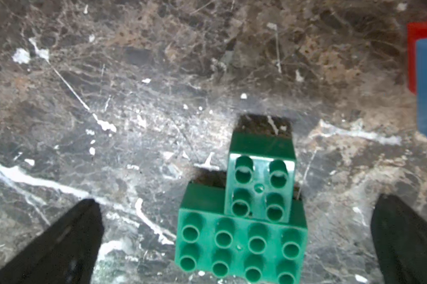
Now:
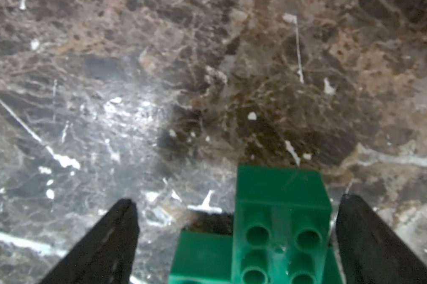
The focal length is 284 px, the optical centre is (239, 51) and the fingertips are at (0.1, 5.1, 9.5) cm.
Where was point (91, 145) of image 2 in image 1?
[126, 113]
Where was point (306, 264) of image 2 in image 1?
[278, 199]
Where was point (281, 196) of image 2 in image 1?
[261, 151]
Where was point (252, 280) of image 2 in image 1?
[238, 210]
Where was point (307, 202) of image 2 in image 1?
[281, 156]
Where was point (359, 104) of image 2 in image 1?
[321, 89]
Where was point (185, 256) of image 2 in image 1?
[190, 200]
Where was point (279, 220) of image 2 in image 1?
[259, 167]
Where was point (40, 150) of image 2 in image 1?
[88, 116]
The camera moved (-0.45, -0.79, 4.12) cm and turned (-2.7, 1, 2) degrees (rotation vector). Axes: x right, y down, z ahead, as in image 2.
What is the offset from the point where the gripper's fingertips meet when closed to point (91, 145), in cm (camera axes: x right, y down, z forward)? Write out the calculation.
Same point in image 1: (126, 113)
Lens distortion: small
Corrected for the turn = (126, 113) rotated by (2.7, -1, -2) degrees = (123, 103)
Disparity in y = 103 - 145 = -42 px
Pixels from centre = 103 - 51 = 52 px
Depth = (focal length * move down - pixels from centre * move ahead) / disparity = (284 * (-0.79) - 52 * 4.12) / (-42) = (-224.36 - 214.24) / (-42) = -438.6 / (-42) = 10.4 cm
Right of the camera: about -5.4 cm
Down from the camera: about 3.2 cm
From the fingertips = (right, down, depth) - fingertips = (-5.4, 3.2, 10.4) - (0.1, 5.1, 9.5) = (-5.5, -1.9, 0.9) cm
Would the fingertips close on that exact spot? no
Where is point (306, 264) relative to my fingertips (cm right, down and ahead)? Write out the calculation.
Same point in image 1: (278, 199)
Lens distortion: small
Corrected for the turn = (278, 199) rotated by (2.7, -1, -2) degrees = (277, 181)
Disparity in y = 181 - 264 = -83 px
Pixels from centre = 181 - 51 = 130 px
Depth = (focal length * move down - pixels from centre * move ahead) / disparity = (284 * (-0.79) - 130 * 4.12) / (-83) = (-224.36 - 535.6) / (-83) = -759.96 / (-83) = 9.2 cm
Right of the camera: about 2.2 cm
Down from the camera: about 6.4 cm
From the fingertips = (right, down, depth) - fingertips = (2.2, 6.4, 9.2) - (0.1, 5.1, 9.5) = (2.1, 1.3, -0.3) cm
Would the fingertips close on that exact spot? maybe
